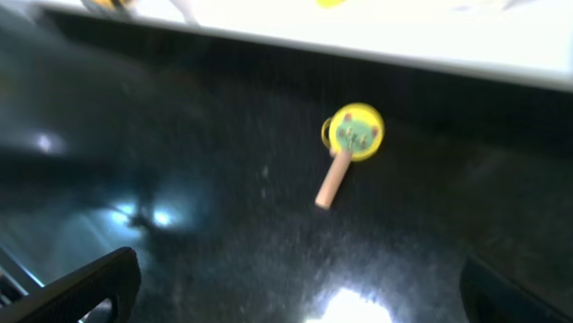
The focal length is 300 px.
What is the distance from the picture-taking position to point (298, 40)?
0.24 metres

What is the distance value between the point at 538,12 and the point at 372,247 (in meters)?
0.21

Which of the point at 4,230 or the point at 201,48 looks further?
the point at 4,230

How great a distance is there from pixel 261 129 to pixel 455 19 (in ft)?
0.69

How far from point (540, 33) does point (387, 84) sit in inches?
5.10

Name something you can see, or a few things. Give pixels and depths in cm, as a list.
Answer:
- stick toy (347,146): 28.5 cm

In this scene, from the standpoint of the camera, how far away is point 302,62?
34.1 cm

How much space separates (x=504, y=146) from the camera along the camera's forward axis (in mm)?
257

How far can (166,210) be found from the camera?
37.0 cm

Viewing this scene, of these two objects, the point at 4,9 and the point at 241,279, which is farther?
the point at 4,9

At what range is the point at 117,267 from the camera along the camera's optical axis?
0.08 metres

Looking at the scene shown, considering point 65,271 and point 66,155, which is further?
point 66,155

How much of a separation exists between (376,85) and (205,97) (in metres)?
0.21

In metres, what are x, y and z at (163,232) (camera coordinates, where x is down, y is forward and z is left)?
(0.086, 0.364, 0.150)

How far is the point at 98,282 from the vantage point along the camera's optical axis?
0.244 ft

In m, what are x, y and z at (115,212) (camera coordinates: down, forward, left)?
(0.068, 0.399, 0.227)

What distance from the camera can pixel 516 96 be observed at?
26.0 cm

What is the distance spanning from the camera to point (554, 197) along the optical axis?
238mm
